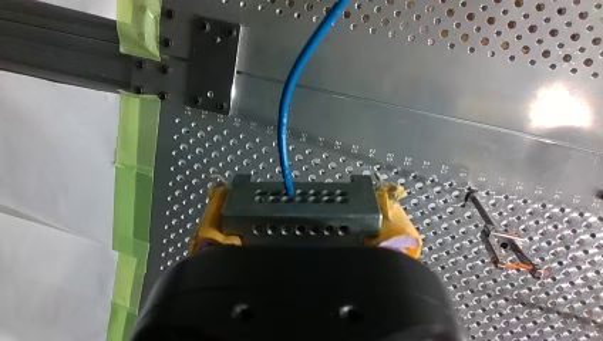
Give the 3D distance separating the point at [518, 19] and the point at [171, 209].
A: 244 millimetres
B: 460 millimetres
C: 129 millimetres

B

Find out if the point at [171, 209] is farther than 700 millimetres from the camera
A: No
B: Yes

A

how far away is the point at [472, 124] from the camera in this shot
A: 960 millimetres
B: 469 millimetres
C: 4028 millimetres
D: 1967 millimetres

B

Please give distance of the point at [472, 124] from the point at [26, 30].
A: 210 millimetres
B: 128 millimetres
C: 560 millimetres
D: 342 millimetres

C

I'd like the distance from the camera to the point at [26, 30].
A: 269 millimetres
B: 132 millimetres
C: 65 millimetres
D: 546 millimetres

D

What's the depth of the point at [223, 103] in this frame?
A: 507 millimetres
B: 331 millimetres

A

Say the depth of the point at [168, 77].
A: 522 millimetres
B: 934 millimetres
C: 1671 millimetres
D: 2991 millimetres

A

At what distance from the camera does the point at [219, 145] appear?
A: 530 millimetres
B: 291 millimetres

A

